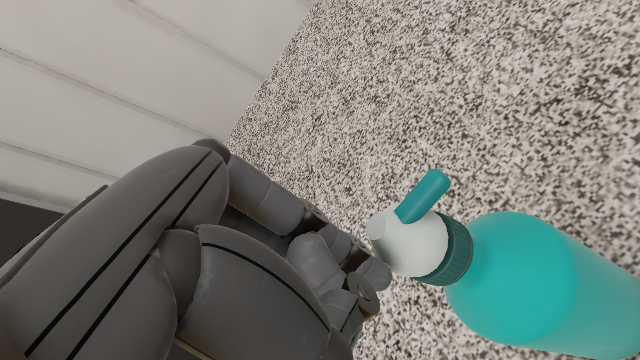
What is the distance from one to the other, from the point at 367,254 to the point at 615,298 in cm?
16.6

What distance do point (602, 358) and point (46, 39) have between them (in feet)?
3.835

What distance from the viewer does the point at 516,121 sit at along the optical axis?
1.313 feet

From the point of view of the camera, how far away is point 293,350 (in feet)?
0.271

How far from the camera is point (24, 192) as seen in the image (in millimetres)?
1164

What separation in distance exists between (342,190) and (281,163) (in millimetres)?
176

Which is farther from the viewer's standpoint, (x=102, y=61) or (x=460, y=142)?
(x=102, y=61)

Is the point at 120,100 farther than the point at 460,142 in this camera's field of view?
Yes

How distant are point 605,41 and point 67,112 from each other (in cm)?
116.1

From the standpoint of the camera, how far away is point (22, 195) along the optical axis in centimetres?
116.7

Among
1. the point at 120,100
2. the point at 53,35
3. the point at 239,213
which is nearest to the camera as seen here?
the point at 239,213

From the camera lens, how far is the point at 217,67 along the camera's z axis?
1.148 meters

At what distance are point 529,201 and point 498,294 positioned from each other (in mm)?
215

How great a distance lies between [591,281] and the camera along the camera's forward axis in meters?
0.199

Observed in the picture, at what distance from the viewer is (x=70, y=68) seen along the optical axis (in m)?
1.020

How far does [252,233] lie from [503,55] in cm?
39.4

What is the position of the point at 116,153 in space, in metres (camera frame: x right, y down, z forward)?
(-0.588, -0.077, 1.192)

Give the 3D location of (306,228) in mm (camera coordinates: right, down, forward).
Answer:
(-4, 16, 134)

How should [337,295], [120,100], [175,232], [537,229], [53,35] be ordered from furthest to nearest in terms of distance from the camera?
[120,100] → [53,35] → [537,229] → [337,295] → [175,232]

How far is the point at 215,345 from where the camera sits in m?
0.078

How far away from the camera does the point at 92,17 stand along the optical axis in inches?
38.32

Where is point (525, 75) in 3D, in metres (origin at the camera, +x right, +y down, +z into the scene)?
(0.204, -0.104, 0.409)

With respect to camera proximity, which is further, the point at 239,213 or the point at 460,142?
the point at 460,142
